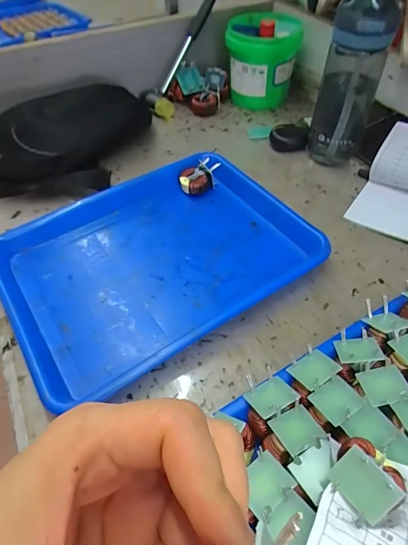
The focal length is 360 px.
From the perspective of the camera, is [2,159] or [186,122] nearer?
[2,159]

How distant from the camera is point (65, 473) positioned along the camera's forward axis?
0.344 feet

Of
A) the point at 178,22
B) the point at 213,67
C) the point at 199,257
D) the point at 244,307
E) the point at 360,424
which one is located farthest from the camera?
the point at 213,67

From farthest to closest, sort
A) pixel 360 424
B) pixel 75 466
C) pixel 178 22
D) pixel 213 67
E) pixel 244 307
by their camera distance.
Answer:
pixel 213 67 → pixel 178 22 → pixel 244 307 → pixel 360 424 → pixel 75 466

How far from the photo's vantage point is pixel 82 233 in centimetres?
47.5

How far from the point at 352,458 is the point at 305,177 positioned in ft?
1.300

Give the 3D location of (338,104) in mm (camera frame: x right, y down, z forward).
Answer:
(185, -231, 501)

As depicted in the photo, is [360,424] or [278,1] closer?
[360,424]

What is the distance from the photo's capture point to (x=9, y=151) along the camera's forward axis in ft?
1.747

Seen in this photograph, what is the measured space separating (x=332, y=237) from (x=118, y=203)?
28.0cm

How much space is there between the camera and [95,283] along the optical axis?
0.422 metres

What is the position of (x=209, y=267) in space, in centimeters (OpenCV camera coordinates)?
(0.7, -0.6, 42.4)

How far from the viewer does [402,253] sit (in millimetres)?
433

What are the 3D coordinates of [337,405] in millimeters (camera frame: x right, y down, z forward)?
(103, 103, 283)

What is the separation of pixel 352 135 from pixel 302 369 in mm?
363

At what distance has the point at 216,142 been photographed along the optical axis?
1.962 ft

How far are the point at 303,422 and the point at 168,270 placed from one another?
0.221 metres

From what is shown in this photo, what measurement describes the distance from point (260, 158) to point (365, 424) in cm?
40.6

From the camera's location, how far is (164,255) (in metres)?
0.440

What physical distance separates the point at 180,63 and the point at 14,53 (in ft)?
0.836

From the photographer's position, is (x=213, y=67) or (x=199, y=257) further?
(x=213, y=67)

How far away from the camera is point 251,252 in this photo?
43.5 centimetres

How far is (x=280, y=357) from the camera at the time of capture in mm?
356
